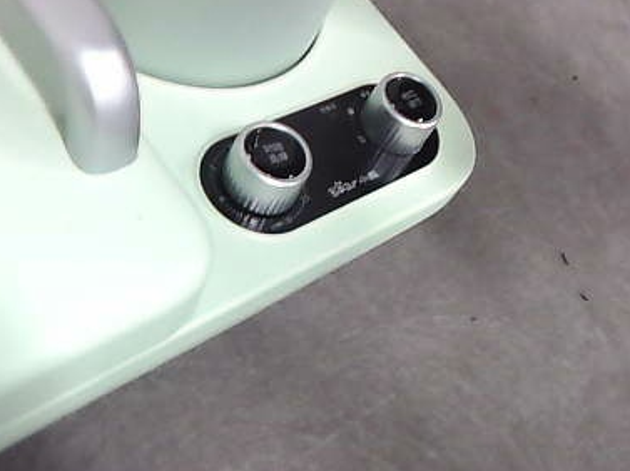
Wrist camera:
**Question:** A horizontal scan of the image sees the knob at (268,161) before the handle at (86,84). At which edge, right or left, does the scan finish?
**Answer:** left

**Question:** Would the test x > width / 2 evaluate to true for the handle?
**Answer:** no

